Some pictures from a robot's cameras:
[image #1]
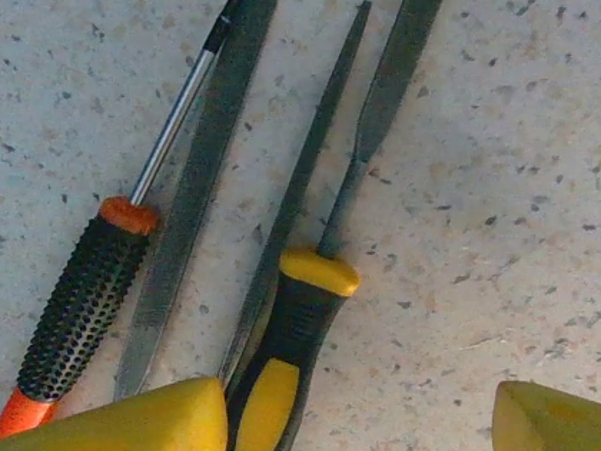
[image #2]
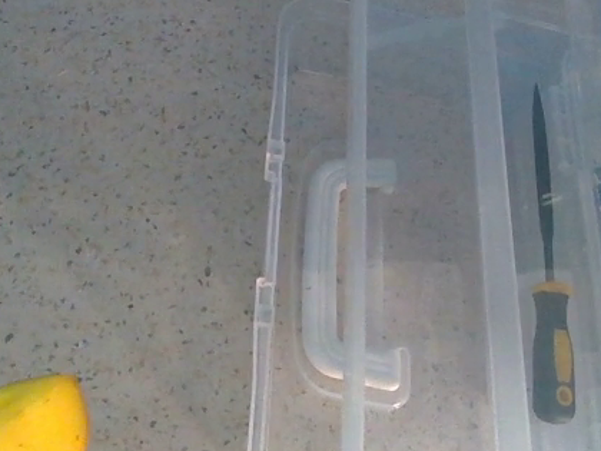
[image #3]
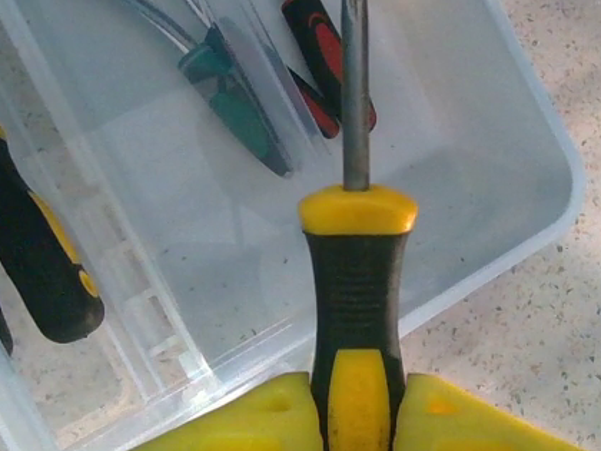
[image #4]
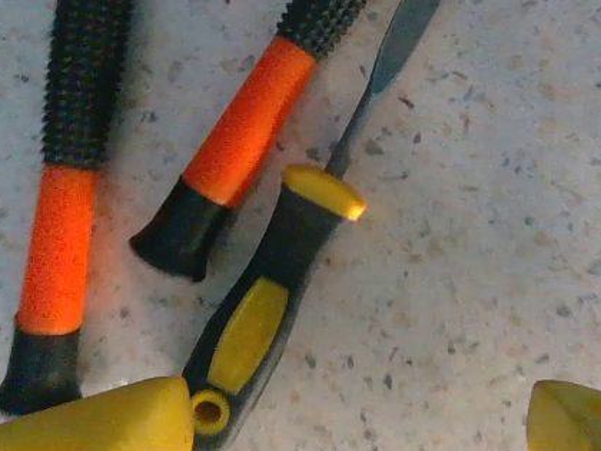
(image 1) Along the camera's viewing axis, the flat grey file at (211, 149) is 11.7 centimetres out.
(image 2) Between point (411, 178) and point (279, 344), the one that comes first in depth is point (279, 344).
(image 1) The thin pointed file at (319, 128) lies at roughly 11.5 centimetres from the camera.
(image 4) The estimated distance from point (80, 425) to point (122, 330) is 4.6 centimetres.
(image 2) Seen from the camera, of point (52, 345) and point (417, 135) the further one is point (417, 135).
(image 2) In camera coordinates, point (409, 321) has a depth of 31.4 centimetres.
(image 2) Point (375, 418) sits 29.4 centimetres from the camera.
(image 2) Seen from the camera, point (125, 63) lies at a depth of 32.5 centimetres.
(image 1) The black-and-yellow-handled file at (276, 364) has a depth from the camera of 11.4 centimetres.
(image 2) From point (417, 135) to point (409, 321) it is 12.0 centimetres.
